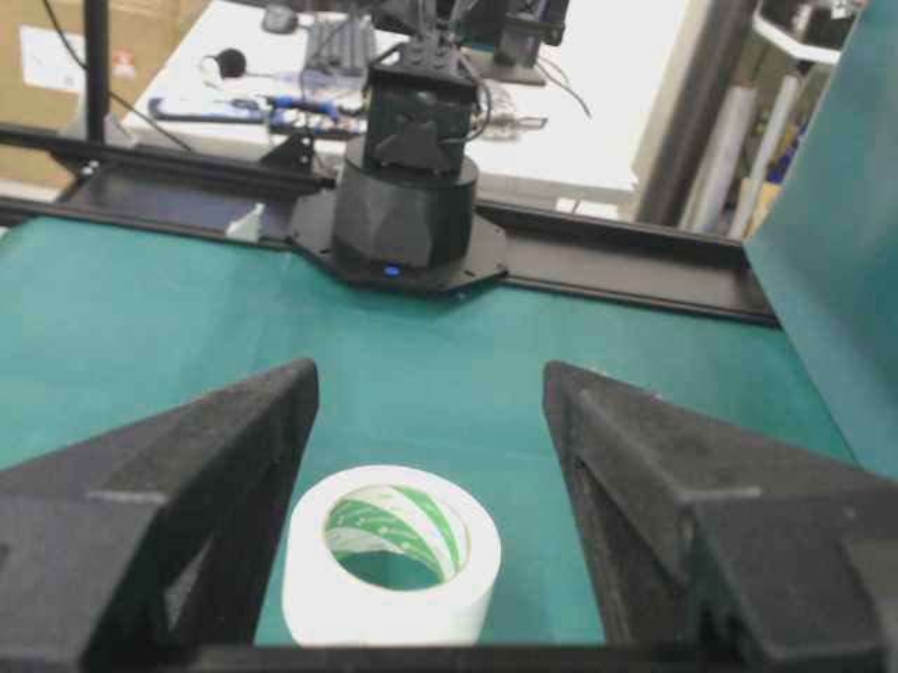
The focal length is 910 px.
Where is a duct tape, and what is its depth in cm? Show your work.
Location: (393, 596)
Opposite edges: (285, 555), (500, 555)
Span in the image = 500 - 285 = 215 px
Actual span ~ 10.4 cm
Distance = focal length * actual span / span in the image = 910 * 10.4 / 215 = 44.0 cm
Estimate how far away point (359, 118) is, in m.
1.251
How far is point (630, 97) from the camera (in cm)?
278.9
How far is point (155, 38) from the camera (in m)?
2.298
